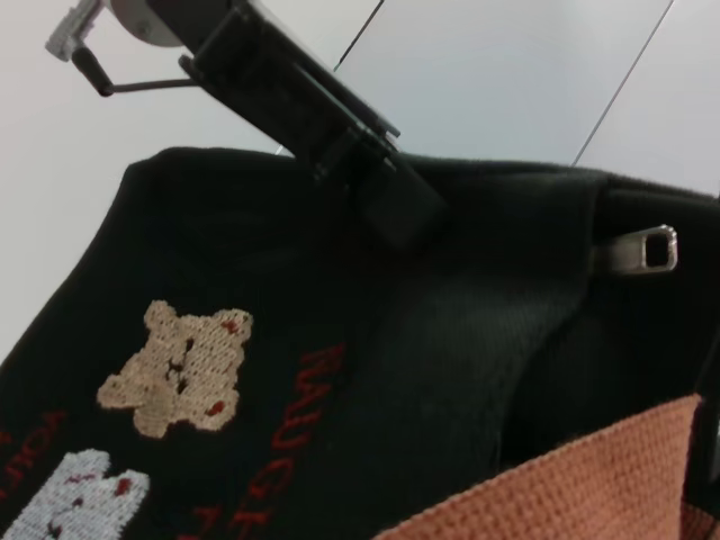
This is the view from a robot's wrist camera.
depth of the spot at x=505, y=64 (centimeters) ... 71
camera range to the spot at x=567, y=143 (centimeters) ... 64
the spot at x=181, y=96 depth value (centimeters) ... 76
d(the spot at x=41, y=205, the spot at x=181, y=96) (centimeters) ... 19
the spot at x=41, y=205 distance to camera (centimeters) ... 71
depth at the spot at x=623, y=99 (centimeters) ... 63
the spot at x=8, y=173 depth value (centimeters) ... 68
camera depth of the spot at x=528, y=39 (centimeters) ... 71
